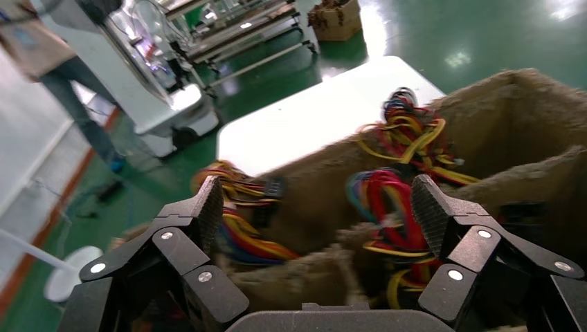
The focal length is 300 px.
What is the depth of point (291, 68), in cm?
296.8
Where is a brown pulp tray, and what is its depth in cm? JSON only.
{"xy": [526, 104], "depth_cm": 25.0}
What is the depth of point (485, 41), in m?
2.119
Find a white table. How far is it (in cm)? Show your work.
Pixel: (311, 121)
Edges: (217, 158), (417, 72)
Apparent size = √((417 − 217)² + (158 − 72)²) = 218 px
Real size ≈ 59.0 cm
Depth = focal length × real size ÷ apparent size = 300 × 59.0 ÷ 218 = 81.2 cm
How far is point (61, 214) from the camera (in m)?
2.568
